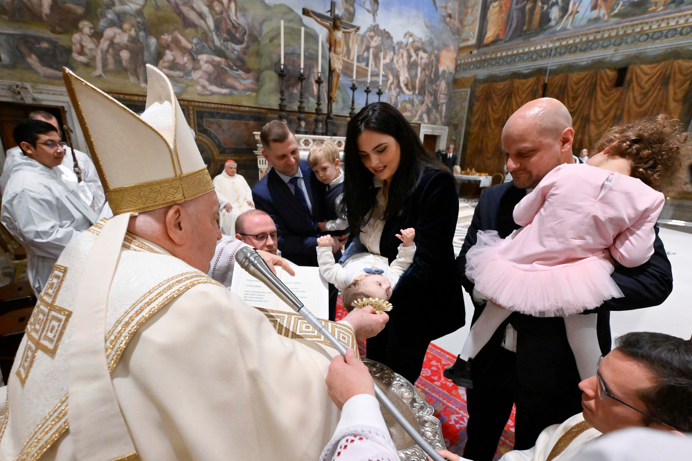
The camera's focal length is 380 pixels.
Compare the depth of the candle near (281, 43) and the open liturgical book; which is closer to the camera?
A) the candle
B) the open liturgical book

B)

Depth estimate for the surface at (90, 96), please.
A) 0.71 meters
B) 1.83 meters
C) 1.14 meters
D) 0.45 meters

C)

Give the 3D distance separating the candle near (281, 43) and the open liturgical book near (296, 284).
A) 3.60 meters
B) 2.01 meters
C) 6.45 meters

A)

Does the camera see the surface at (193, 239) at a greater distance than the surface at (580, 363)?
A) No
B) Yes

A)

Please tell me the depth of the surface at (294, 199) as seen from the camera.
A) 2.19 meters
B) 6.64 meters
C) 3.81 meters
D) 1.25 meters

A)

